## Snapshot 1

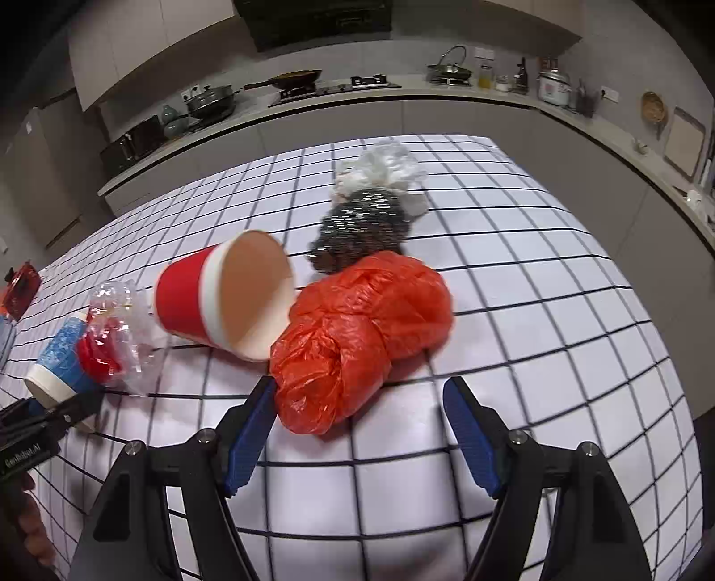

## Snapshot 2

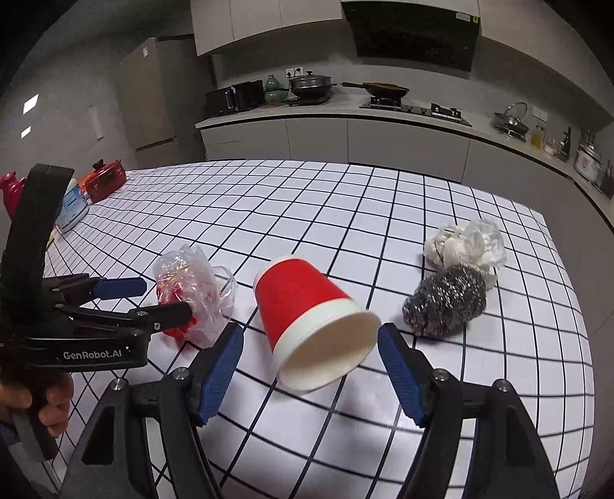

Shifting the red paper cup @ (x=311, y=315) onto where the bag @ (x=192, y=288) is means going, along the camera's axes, 9.0 centimetres to the left, 0.8 centimetres up and 4.6 centimetres forward.
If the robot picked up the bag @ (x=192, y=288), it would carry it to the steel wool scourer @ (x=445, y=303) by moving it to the right in the frame.
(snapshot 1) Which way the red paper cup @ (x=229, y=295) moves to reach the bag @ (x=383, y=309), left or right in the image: right.
